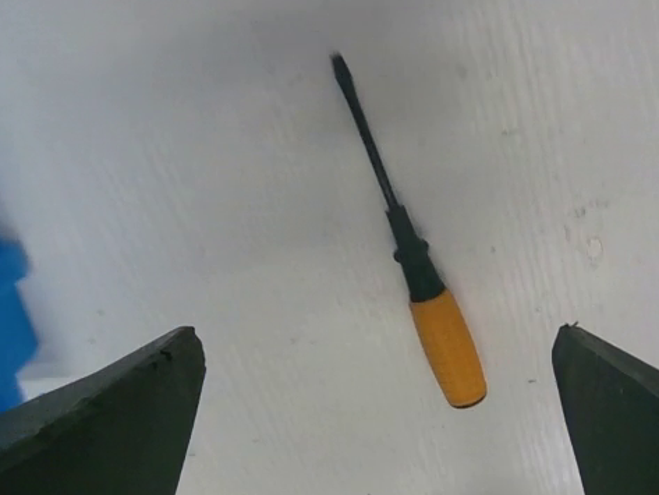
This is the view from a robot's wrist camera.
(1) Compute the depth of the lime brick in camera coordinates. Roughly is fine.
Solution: I'd need a view that shows the lime brick, and this one doesn't.
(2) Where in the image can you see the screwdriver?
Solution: [414, 269]
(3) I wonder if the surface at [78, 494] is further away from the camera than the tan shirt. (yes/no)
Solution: There isn't a tan shirt in this view.
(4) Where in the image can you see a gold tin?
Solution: I can't spot any gold tin.
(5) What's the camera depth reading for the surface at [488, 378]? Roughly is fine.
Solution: Looks like 11 inches.
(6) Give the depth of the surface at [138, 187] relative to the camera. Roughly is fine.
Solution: About 11 inches.
